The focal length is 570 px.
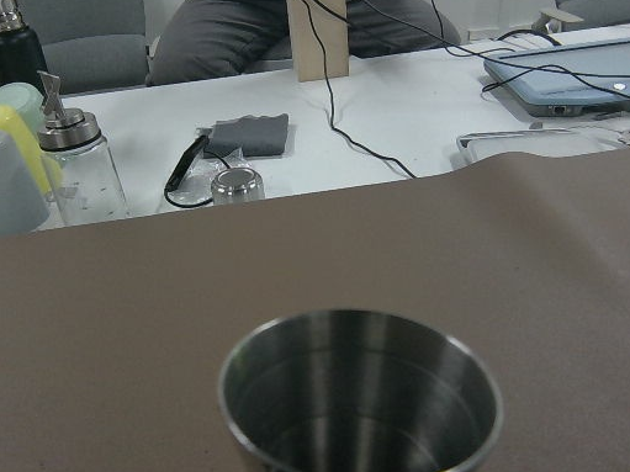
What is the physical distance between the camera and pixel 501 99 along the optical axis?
0.88m

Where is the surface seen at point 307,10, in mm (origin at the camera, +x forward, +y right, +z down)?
(959, -13, -381)

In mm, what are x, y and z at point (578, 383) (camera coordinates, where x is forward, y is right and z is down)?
(287, 129, 72)

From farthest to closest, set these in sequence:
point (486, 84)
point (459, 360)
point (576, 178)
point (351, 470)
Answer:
point (486, 84)
point (576, 178)
point (351, 470)
point (459, 360)

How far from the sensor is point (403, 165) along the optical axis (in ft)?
2.37

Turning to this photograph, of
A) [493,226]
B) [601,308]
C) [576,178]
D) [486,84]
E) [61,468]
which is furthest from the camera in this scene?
[486,84]

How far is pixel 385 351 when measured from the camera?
0.20 m

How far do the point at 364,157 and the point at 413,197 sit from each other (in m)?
0.32

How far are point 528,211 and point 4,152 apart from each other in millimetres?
420

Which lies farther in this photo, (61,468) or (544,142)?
(544,142)

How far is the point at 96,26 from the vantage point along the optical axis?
195.5 centimetres

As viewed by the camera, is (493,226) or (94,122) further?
(94,122)

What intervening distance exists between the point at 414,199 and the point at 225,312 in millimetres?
178

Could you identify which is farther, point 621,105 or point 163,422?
point 621,105

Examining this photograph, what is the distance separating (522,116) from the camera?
0.82 m

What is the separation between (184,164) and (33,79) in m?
0.26

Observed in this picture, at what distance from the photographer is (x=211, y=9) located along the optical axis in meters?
1.20

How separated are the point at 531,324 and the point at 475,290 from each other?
4.0 centimetres

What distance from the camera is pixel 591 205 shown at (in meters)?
0.42

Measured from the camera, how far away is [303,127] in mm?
850

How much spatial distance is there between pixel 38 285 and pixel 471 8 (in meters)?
2.31

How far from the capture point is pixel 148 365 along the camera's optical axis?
0.32m

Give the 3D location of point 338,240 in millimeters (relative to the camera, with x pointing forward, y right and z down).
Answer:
(406, 16, 3)
